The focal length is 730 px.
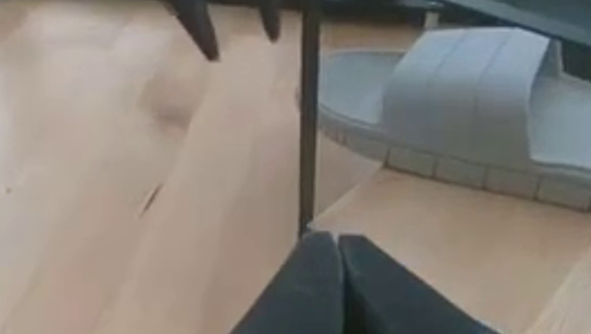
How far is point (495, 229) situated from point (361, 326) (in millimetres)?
282

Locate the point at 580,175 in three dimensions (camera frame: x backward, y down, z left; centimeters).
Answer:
(-36.0, 0.4, -13.8)

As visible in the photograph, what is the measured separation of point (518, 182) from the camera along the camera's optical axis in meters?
0.371

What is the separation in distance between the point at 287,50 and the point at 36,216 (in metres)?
0.265

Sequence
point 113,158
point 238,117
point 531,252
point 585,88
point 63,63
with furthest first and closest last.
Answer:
point 63,63 → point 238,117 → point 113,158 → point 585,88 → point 531,252

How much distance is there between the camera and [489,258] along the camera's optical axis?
0.336 m

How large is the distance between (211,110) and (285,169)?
88mm

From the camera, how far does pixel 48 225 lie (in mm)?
415

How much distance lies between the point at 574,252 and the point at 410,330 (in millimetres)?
290

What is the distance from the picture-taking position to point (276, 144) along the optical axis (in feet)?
1.609

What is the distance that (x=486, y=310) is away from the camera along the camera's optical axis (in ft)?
1.019

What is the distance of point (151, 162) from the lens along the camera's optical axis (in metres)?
0.469

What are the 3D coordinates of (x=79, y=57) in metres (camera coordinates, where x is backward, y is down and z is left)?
(-0.585, -0.090, 0.177)

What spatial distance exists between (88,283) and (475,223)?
7.87 inches

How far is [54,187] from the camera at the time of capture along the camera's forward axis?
1.452 ft

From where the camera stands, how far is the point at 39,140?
1.594 ft

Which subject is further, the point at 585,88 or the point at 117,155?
the point at 117,155

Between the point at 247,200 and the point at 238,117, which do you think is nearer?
the point at 247,200

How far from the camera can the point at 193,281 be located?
0.383m

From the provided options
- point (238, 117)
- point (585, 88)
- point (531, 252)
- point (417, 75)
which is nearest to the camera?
point (531, 252)

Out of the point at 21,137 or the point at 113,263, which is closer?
the point at 113,263

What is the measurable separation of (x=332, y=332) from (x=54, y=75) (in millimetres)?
529

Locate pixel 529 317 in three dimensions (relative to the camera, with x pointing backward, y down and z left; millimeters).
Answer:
(-308, 63, -97)
